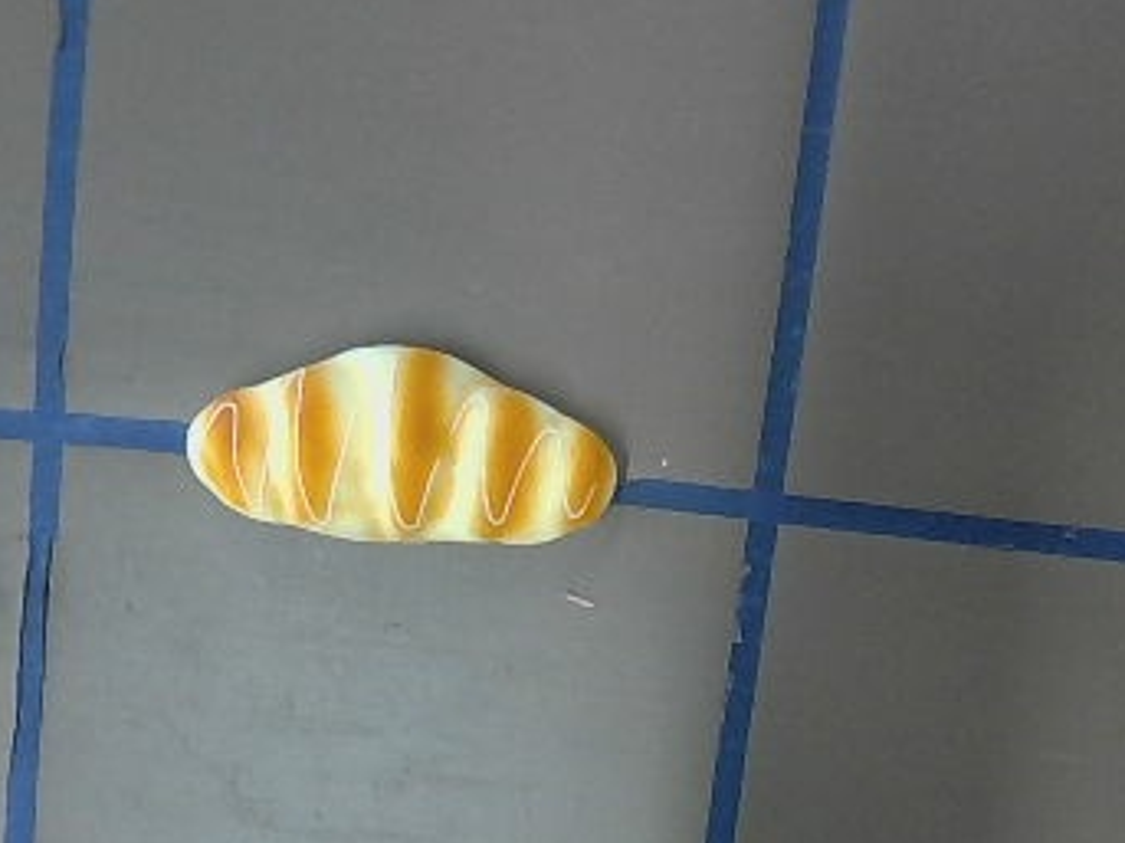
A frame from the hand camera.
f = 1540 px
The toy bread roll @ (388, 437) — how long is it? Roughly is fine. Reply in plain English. I'd say 13cm.
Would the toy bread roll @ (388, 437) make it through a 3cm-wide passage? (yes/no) no
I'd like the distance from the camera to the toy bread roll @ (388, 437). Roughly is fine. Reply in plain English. It's about 46cm away.
